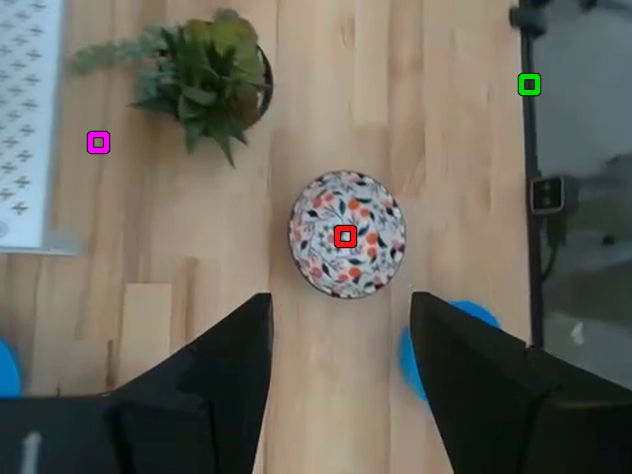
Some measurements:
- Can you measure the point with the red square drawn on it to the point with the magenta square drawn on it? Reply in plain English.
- About 25.9cm, straight-line.
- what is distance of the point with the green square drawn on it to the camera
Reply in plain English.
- Somewhere near 57.5cm.
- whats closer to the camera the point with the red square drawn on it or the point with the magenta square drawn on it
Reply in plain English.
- The point with the magenta square drawn on it is in front.
